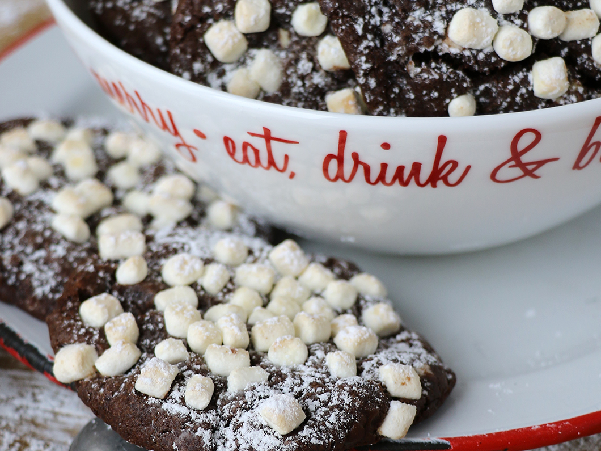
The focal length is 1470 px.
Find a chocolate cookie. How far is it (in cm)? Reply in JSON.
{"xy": [244, 354], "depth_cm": 27.4}
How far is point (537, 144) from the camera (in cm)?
27.5
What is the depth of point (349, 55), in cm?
27.6
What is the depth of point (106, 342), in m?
0.28
